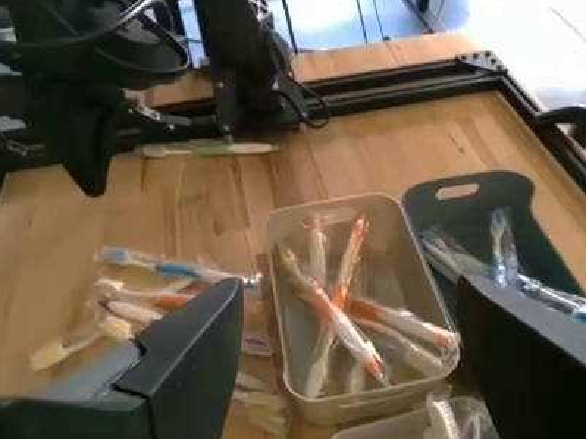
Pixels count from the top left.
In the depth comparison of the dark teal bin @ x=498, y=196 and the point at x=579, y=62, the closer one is the dark teal bin @ x=498, y=196.
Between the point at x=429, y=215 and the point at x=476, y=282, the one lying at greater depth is the point at x=429, y=215.
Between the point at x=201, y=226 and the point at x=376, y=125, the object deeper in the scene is the point at x=376, y=125.
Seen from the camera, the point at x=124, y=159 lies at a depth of 0.66 m.
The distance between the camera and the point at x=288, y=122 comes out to 0.67 m.
